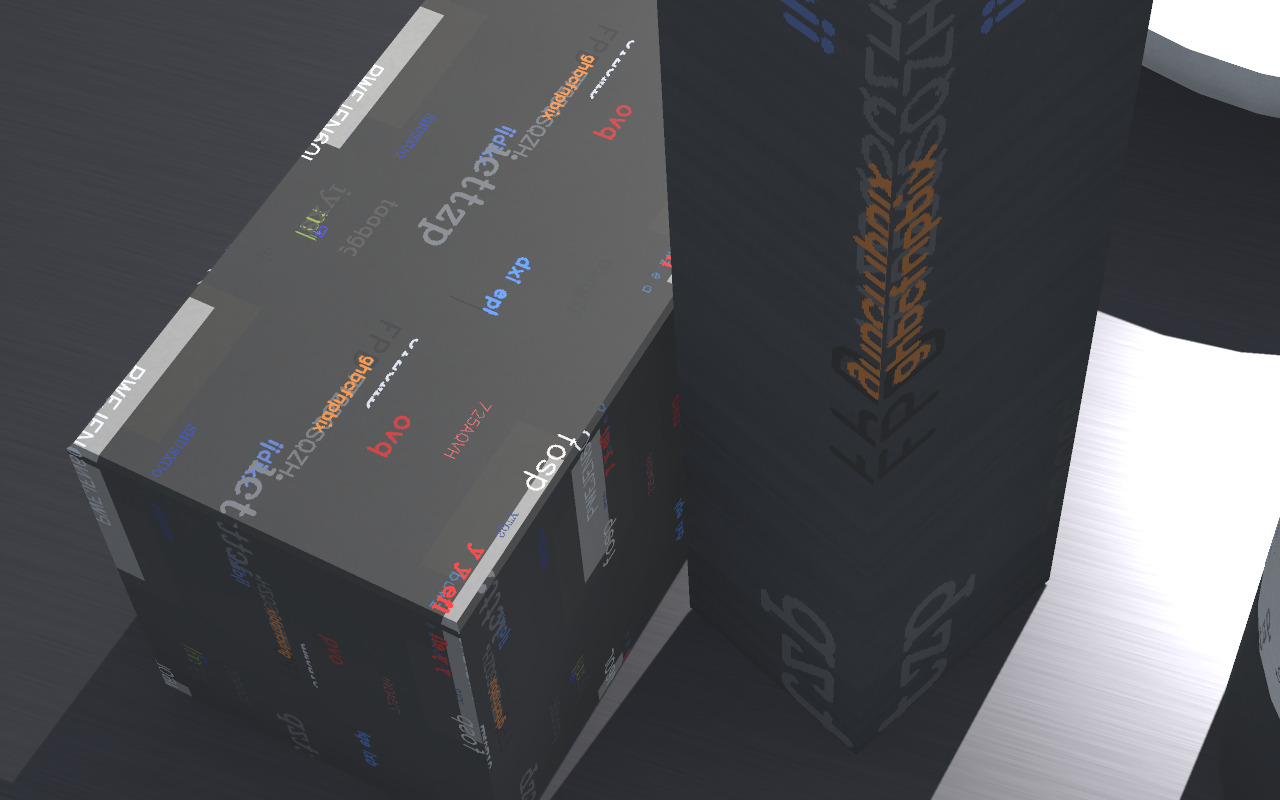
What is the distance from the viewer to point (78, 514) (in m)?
0.43

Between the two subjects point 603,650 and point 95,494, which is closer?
point 95,494

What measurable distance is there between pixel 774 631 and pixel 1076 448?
0.235 ft

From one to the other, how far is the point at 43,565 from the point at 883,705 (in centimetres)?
14.5

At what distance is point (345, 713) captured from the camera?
1.233 ft

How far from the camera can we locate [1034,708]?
1.308 feet

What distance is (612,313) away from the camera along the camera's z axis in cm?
35.8

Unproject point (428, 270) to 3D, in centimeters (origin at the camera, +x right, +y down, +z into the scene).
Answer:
(-3.1, -1.9, 36.4)

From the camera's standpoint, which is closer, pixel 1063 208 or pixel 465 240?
pixel 1063 208

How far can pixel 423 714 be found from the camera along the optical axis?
1.181 ft

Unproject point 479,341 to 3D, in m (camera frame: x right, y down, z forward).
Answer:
(-0.023, -0.008, 0.357)

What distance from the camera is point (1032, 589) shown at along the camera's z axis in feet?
1.34

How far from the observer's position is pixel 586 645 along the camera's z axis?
1.261ft

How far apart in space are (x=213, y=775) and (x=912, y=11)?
19.9 cm

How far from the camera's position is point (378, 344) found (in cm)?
35.7

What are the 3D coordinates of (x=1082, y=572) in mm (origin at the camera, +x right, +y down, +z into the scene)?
(74, 29, 413)

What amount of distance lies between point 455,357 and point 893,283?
0.273 ft

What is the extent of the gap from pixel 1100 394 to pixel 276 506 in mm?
160

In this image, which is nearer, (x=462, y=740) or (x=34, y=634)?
(x=462, y=740)

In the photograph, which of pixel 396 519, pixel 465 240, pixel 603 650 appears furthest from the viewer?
pixel 603 650

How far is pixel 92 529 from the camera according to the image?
0.43m

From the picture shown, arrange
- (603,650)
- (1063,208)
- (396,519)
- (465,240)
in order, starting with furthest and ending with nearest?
(603,650)
(465,240)
(396,519)
(1063,208)

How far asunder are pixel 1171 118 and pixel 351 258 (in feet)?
0.58
